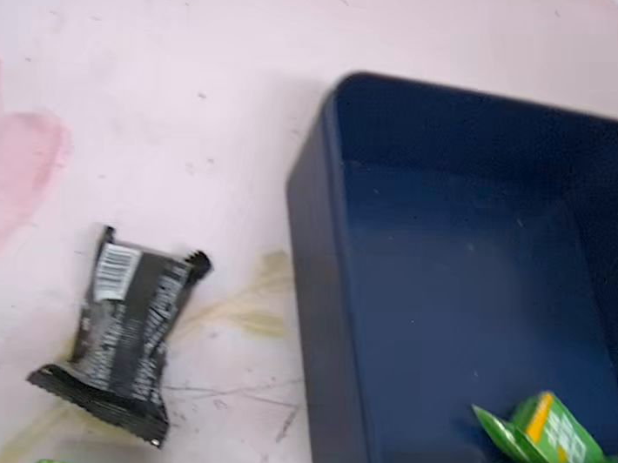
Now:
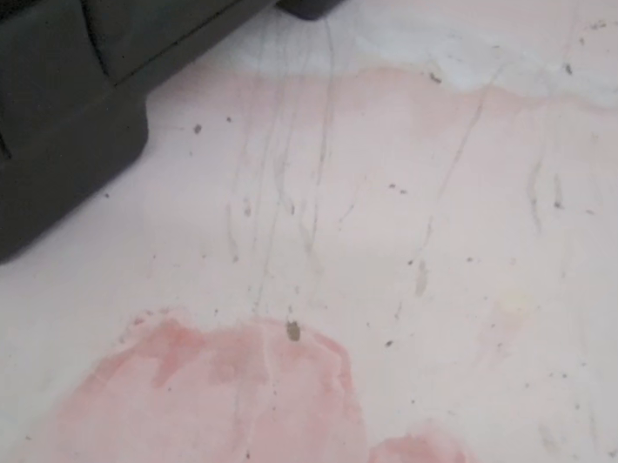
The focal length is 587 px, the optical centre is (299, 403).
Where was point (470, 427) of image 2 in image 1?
[70, 114]
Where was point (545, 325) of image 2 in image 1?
[134, 66]
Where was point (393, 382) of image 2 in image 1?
[26, 81]
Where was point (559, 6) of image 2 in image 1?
out of view
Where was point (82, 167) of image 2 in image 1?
out of view
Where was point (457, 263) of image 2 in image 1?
[86, 18]
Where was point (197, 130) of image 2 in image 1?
out of view
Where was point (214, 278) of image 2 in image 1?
out of view
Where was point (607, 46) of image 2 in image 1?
out of view
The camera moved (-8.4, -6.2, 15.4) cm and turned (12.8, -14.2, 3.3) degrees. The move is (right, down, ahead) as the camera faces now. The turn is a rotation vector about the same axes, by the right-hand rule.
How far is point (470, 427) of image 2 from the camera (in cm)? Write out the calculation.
Match in image 1: (70, 114)
Lens distortion: small, but non-square pixels can throw off triangulation
Estimated depth: about 15.6 cm
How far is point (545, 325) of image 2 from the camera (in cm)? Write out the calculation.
Match in image 1: (134, 66)
Lens distortion: small, but non-square pixels can throw off triangulation
Estimated depth: about 17.3 cm
